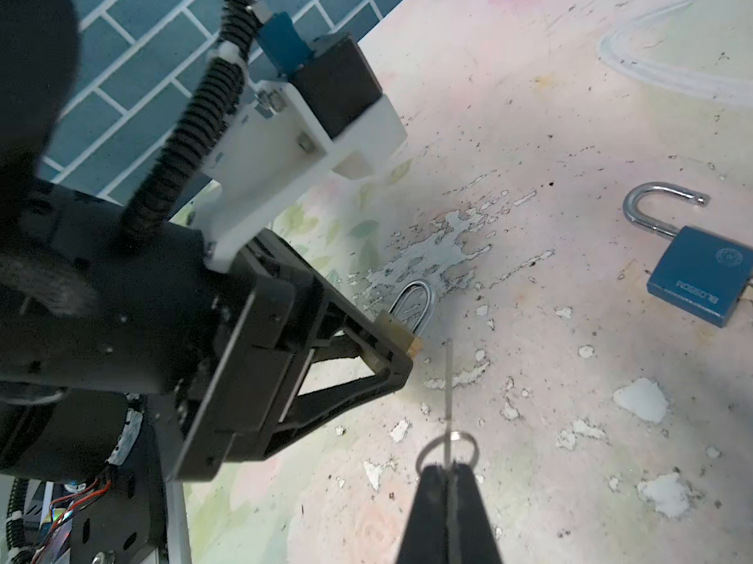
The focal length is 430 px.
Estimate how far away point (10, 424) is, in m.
0.263
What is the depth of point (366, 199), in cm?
36.3
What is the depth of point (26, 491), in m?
0.352
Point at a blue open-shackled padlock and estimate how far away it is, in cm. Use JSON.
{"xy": [703, 273], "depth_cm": 19.9}
